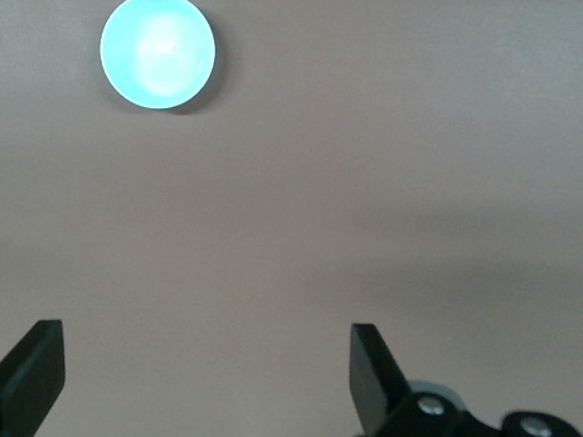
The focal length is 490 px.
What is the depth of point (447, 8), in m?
0.54
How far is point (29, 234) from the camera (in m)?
0.58
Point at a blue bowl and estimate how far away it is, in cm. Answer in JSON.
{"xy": [158, 51], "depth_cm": 55.0}
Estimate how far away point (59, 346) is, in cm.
14.7
